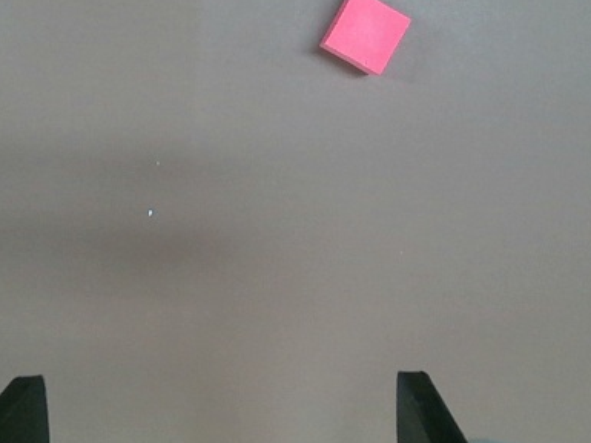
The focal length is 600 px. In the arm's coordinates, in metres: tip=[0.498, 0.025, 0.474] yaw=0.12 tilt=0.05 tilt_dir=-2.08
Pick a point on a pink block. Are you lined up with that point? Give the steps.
Pink block: at (366, 34)
Where the gripper would land: (259, 155)
Gap right in the picture ≈ 0.103 m
Gap up in the picture ≈ 0.122 m
Picture right, in the arm's axes = (cos(yaw), sin(yaw)) = (cos(0.12), sin(0.12)) = (0.993, 0.120)
Picture up, in the arm's axes = (-sin(yaw), cos(yaw)) = (-0.120, 0.993)
Move = gap right × picture right + gap up × picture up = 0.103 × (0.993, 0.120) + 0.122 × (-0.120, 0.993) = (0.088, 0.134) m
Target = tip + move = (0.498, 0.025) + (0.088, 0.134) = (0.586, 0.159) m
Length of the move = √(0.088² + 0.134²) = 0.160 m
Lined up (within 0.02 m)? 0.160 ≥ 0.02, so no
